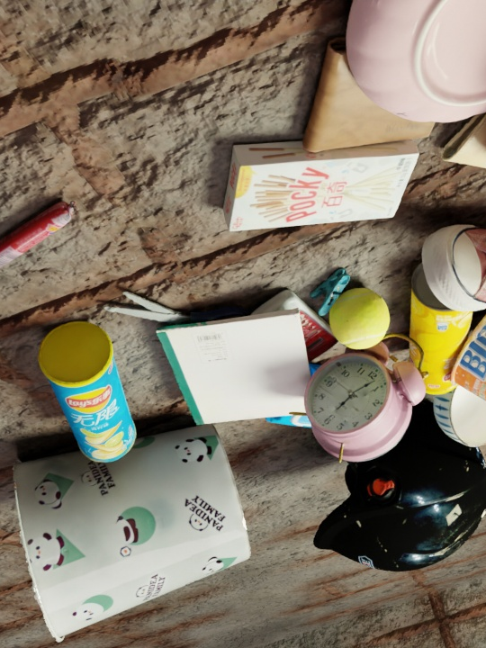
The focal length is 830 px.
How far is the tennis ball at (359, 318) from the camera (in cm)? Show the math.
Edges: (359, 287), (359, 350)
Physical size parallel to the image plane ≈ 6.7 cm
Size in the image = 350 - 287 = 63 px
Depth = focal length · physical size / size in the image = 830 · 6.7 / 63 = 88.3 cm
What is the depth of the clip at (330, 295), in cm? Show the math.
Edges: (347, 270), (317, 312)
Physical size parallel to the image plane ≈ 5.4 cm
Size in the image = √((347 - 317)² + (312 - 270)²) = 52 px
Depth = focal length · physical size / size in the image = 830 · 5.4 / 52 = 86.2 cm
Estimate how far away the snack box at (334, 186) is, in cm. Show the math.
Edges: (226, 188), (410, 178)
Physical size parallel to the image plane ≈ 15.7 cm
Size in the image = √((410 - 226)² + (188 - 178)²) = 184 px
Depth = focal length · physical size / size in the image = 830 · 15.7 / 184 = 70.8 cm
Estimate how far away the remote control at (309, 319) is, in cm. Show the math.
Edges: (268, 299), (326, 352)
Physical size parallel to the image plane ≈ 8.6 cm
Size in the image = √((326 - 268)² + (352 - 299)²) = 79 px
Depth = focal length · physical size / size in the image = 830 · 8.6 / 79 = 90.4 cm
